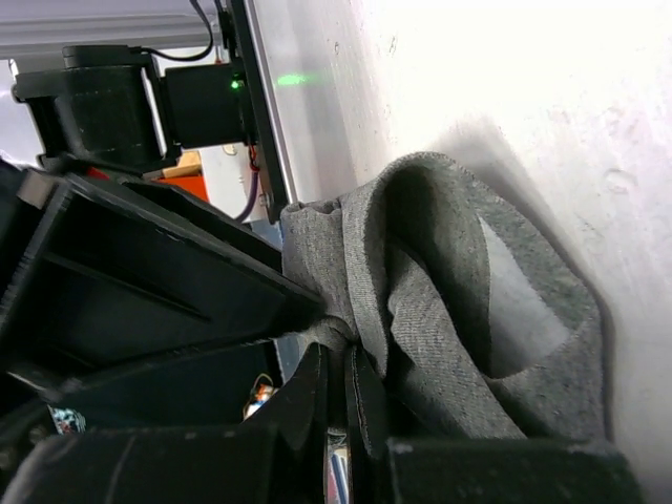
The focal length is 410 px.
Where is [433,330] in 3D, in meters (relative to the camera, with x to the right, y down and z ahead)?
(0.018, 0.014, 0.082)

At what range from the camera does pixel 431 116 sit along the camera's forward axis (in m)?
0.083

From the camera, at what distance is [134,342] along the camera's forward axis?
0.128m

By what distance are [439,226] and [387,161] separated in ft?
0.102

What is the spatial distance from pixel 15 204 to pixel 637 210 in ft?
0.472

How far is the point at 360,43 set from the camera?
4.37 inches

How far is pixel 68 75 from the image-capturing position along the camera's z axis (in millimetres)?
260

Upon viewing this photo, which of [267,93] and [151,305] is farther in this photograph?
[267,93]

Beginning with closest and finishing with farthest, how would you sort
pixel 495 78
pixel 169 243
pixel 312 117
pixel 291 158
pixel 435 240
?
pixel 495 78 < pixel 435 240 < pixel 169 243 < pixel 312 117 < pixel 291 158

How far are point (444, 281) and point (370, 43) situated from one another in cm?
6.4

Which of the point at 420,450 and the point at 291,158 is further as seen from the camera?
the point at 291,158

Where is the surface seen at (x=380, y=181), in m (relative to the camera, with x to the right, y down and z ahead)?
(0.008, -0.017, 0.089)

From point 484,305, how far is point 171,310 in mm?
93

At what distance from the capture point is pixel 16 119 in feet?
0.942

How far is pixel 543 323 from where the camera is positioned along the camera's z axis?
6.6cm

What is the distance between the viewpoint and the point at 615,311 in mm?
50

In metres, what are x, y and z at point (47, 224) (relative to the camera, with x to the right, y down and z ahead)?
(-0.081, -0.009, 0.112)

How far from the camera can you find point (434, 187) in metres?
0.085

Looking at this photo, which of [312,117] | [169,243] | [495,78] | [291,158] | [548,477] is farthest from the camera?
[291,158]

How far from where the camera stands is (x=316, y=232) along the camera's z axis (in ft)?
0.422

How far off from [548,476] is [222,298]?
0.110m

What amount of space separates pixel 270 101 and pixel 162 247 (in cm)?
19.3

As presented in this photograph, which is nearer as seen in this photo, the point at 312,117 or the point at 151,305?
the point at 151,305
